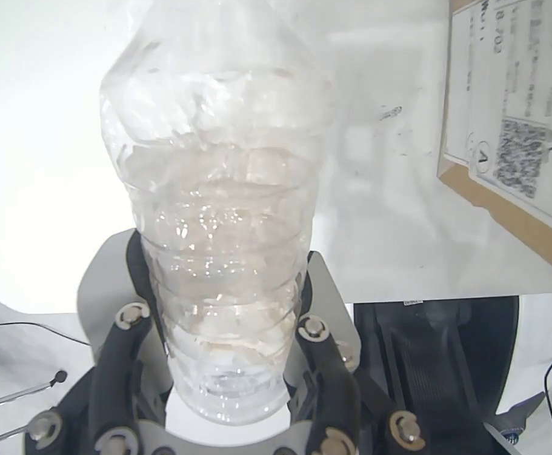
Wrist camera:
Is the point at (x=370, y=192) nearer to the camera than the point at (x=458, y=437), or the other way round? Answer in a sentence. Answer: The nearer one is the point at (x=370, y=192).
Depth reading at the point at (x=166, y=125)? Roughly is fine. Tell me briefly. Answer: Roughly 7 centimetres from the viewpoint.
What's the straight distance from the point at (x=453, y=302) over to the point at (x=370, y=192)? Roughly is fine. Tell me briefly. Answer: Roughly 60 centimetres in a straight line.
